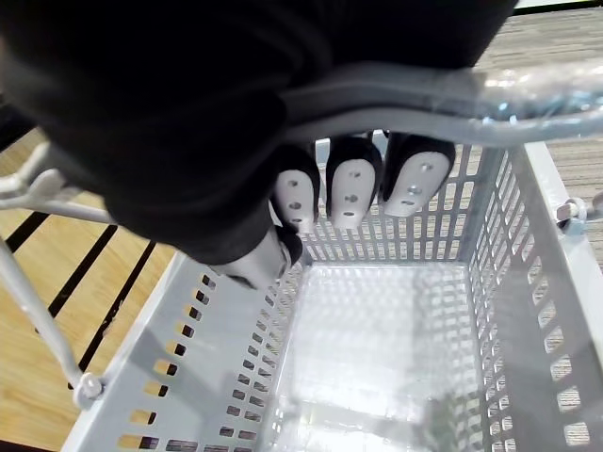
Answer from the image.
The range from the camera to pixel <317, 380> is 13 inches.
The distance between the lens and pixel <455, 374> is 11 inches.
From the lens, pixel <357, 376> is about 12 inches away.
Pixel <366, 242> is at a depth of 14 inches.
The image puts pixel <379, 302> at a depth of 14 inches.
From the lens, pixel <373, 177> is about 3 inches away.
